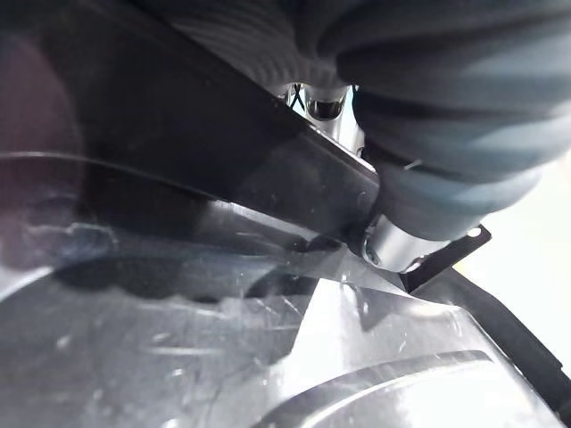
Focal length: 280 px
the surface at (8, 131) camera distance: 78 mm
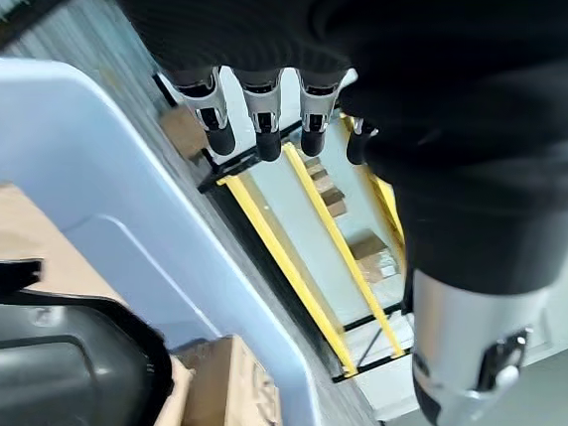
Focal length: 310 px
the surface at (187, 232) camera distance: 337 mm
